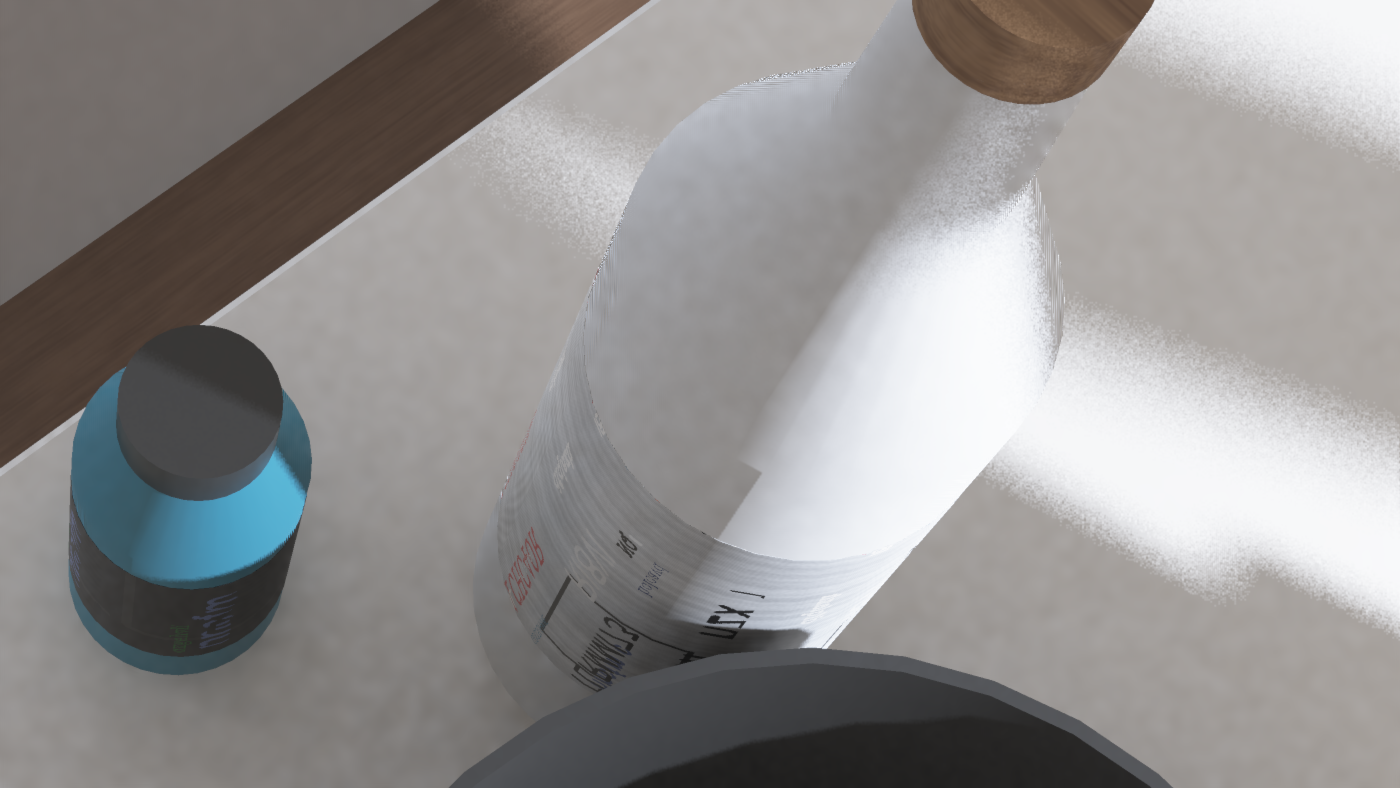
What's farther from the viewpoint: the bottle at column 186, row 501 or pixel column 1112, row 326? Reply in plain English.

It's pixel column 1112, row 326.

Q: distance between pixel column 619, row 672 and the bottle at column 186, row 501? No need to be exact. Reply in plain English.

It comes to 10cm.

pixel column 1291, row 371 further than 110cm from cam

no

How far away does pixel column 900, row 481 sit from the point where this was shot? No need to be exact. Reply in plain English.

About 50cm from the camera.

